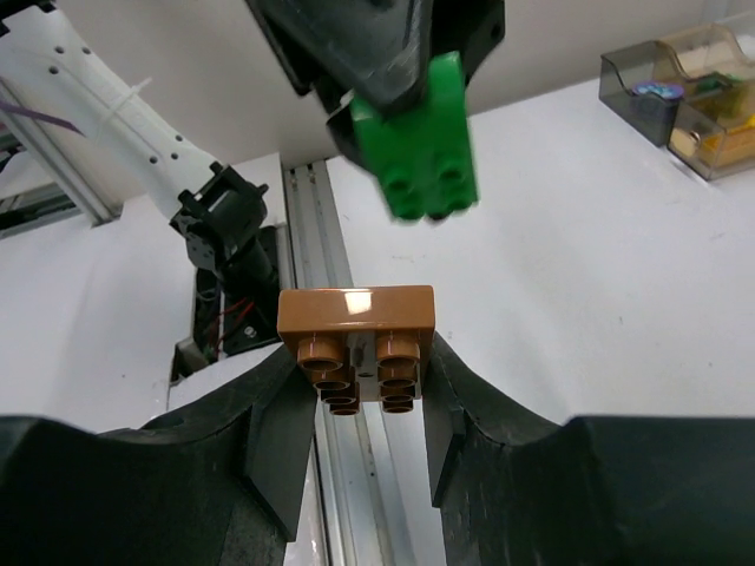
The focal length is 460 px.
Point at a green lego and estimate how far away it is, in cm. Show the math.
Location: (418, 150)
Opposite edges: (363, 153), (467, 130)
Size in pixels = √((467 − 363)² + (153 − 130)²) = 107 px
Physical size ≈ 3.0 cm
Depth = focal length × physical size / size in pixels = 460 × 3.0 / 107 = 12.9 cm
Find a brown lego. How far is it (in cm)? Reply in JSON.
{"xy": [360, 342], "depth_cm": 9.7}
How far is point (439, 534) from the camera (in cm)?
9.1
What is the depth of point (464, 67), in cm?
20.3
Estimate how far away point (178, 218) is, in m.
0.45
